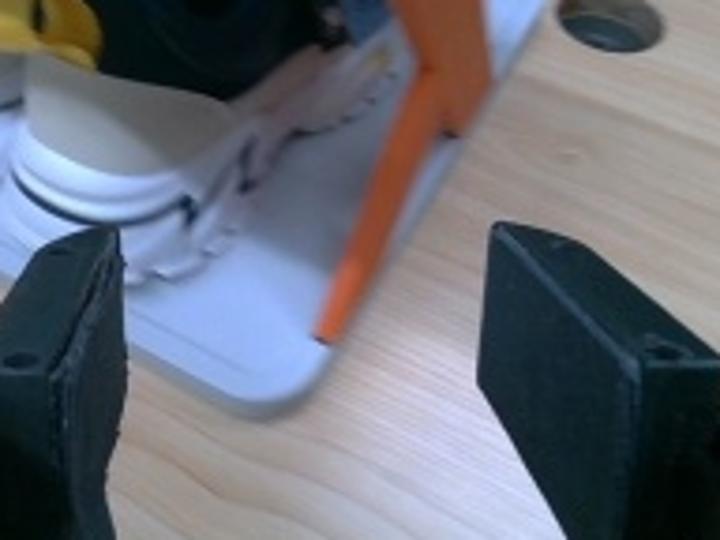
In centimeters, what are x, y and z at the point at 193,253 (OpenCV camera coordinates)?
(-5.8, -0.6, 27.6)

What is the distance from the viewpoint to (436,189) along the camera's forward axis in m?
0.33

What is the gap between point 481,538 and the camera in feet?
0.81

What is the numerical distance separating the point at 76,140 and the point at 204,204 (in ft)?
0.15

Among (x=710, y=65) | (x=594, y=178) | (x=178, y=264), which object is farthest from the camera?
(x=710, y=65)

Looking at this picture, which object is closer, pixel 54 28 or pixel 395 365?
pixel 54 28

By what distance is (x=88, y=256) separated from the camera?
8.9cm

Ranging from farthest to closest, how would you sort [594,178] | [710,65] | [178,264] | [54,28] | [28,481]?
1. [710,65]
2. [594,178]
3. [178,264]
4. [54,28]
5. [28,481]

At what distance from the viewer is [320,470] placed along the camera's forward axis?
0.25 metres

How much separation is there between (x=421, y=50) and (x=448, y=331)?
103mm

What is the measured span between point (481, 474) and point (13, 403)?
21.0 cm

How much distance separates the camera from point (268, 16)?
9.71 inches

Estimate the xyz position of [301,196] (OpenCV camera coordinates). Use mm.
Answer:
(-23, -28, 306)

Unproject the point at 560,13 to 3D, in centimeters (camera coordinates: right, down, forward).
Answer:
(9.5, -12.4, 40.4)

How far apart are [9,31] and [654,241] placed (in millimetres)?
238

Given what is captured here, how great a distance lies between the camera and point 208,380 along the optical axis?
255 mm

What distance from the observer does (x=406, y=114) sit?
0.24m

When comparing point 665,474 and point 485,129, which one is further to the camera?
point 485,129

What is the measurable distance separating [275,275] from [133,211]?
0.06 metres

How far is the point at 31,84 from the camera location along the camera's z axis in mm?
244

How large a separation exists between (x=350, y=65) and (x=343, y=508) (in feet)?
0.54

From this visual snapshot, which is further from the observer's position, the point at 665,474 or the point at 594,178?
the point at 594,178

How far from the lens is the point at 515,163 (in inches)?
13.29
